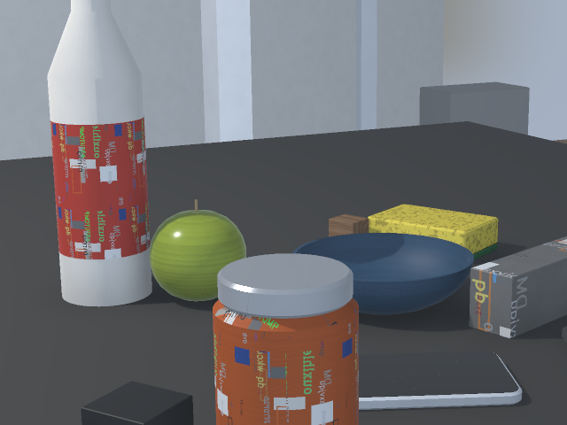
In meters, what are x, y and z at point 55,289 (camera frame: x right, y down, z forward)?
(-0.197, 0.067, 0.908)

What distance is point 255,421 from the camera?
0.534 m

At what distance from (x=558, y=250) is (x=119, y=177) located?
1.160 feet

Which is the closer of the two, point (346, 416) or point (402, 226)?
point (346, 416)

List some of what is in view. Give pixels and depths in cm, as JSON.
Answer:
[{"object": "bowl", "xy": [396, 266], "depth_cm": 91.0}, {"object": "jar", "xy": [286, 342], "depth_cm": 52.1}, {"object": "box", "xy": [555, 278], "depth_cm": 80.3}]

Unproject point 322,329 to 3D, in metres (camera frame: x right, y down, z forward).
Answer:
(0.020, 0.058, 0.524)

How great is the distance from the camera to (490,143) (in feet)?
5.246

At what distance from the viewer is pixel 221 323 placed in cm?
53.7

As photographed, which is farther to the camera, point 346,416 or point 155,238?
point 155,238

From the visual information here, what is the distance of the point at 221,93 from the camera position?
6.687ft

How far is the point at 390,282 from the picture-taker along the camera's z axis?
78.1 centimetres

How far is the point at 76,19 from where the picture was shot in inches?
32.66

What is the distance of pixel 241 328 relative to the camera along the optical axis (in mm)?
527

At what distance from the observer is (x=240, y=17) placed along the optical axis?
2021 mm

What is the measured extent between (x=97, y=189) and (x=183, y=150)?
0.753 m

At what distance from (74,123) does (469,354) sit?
353mm

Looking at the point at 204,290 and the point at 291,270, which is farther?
the point at 204,290

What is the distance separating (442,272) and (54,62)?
1.184ft
